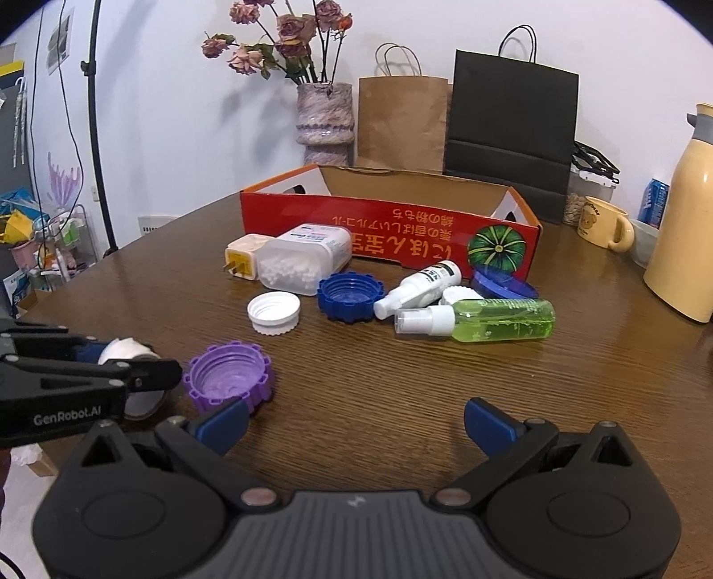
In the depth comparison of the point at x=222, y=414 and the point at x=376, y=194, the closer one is the point at x=222, y=414.
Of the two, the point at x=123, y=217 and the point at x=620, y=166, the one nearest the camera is the point at x=620, y=166.
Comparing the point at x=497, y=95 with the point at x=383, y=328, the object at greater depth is the point at x=497, y=95.
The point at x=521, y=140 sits 20.4 in from the camera.
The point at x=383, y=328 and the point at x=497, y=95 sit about 22.0 in from each other.
